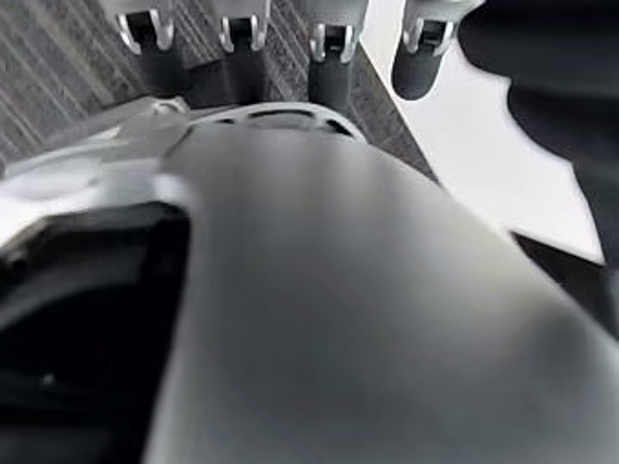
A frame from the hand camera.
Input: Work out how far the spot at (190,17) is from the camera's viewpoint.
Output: 0.601m
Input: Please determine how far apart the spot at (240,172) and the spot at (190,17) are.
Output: 0.561m
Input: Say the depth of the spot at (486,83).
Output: 0.453m
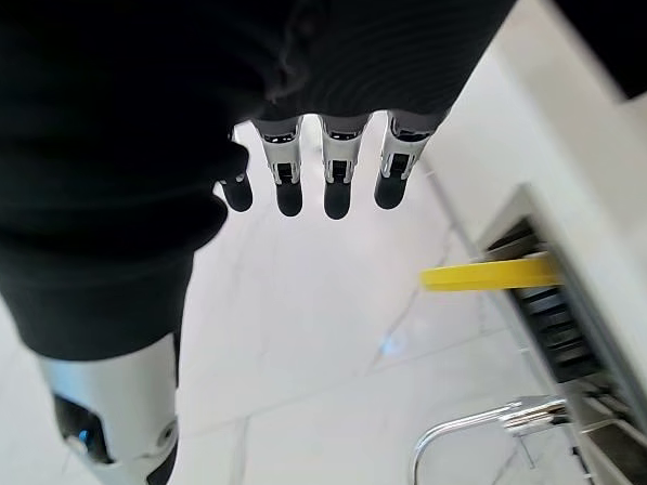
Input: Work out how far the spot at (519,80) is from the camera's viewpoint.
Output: 0.271m
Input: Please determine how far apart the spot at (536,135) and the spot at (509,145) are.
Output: 0.080m
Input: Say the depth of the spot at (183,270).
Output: 0.062m
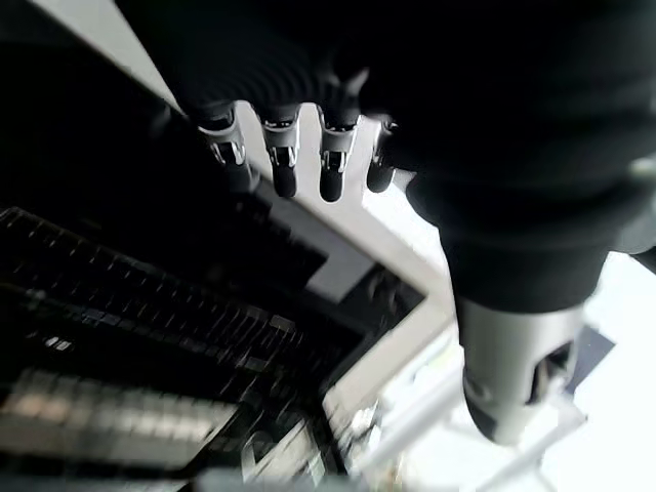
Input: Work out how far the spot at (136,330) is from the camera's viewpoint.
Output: 0.398m
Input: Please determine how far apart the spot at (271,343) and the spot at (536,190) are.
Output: 0.465m
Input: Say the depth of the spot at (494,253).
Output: 0.069m
